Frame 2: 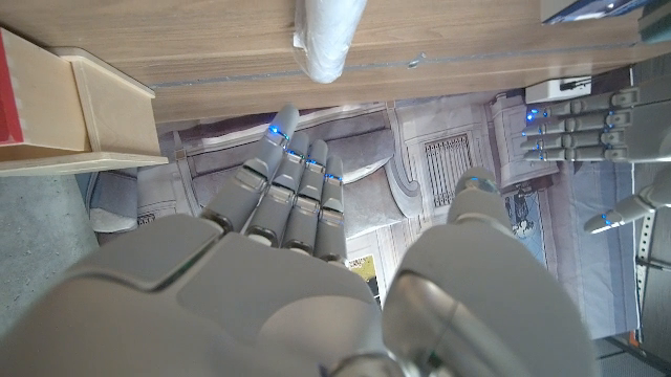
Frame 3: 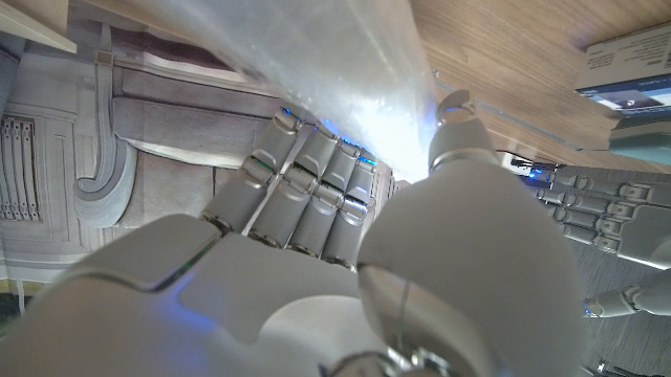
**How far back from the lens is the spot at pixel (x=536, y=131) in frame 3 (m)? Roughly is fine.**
Around 0.48 m.

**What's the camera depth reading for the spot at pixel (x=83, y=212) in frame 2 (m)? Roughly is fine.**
Around 0.64 m.

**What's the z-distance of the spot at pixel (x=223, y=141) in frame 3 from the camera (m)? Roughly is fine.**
Around 0.56 m.

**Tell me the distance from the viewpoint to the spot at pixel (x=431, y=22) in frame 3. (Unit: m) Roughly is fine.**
Around 0.24 m.

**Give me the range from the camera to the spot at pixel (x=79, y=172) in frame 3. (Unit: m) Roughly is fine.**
Around 0.47 m.

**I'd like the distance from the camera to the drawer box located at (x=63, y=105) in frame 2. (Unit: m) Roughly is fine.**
Around 0.25 m.

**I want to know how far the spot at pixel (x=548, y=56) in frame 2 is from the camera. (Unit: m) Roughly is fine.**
Around 0.46 m.

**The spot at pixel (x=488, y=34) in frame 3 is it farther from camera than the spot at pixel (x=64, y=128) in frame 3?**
No.

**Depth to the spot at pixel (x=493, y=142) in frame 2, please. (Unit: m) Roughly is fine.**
Around 0.75 m.

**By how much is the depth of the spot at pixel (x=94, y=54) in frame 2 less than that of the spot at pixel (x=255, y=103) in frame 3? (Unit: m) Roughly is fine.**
0.30 m.

